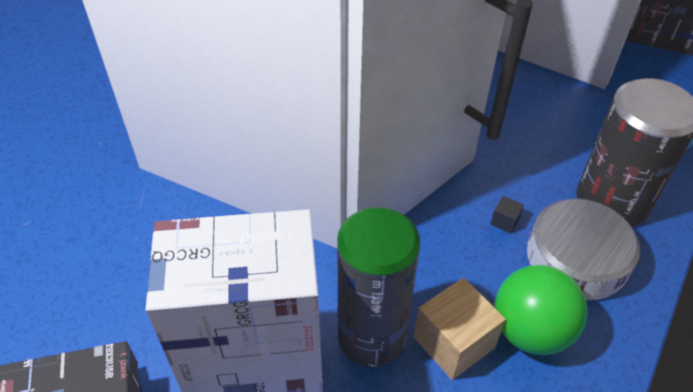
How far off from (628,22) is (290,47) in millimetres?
382

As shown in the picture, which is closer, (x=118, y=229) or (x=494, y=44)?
(x=494, y=44)

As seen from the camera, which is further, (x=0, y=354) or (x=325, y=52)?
(x=0, y=354)

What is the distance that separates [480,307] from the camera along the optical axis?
0.495 m

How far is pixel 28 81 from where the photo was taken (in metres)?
0.721

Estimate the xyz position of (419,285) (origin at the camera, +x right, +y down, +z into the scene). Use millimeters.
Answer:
(61, 74, 559)

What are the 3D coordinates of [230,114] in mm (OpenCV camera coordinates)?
(-89, -62, 517)

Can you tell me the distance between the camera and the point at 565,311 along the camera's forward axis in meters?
0.475

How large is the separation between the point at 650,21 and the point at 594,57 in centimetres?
10.6

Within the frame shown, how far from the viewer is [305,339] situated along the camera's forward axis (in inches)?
16.15

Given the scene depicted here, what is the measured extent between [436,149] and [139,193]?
274 mm

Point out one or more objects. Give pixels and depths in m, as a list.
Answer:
- can (585,245): 0.543 m
- cube (507,214): 0.582 m

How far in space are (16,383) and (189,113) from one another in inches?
9.13

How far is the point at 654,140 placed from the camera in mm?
511

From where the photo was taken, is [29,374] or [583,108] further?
[583,108]

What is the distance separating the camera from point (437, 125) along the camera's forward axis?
0.547 meters

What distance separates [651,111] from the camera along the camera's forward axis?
51.8 centimetres

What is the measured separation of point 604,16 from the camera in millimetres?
660
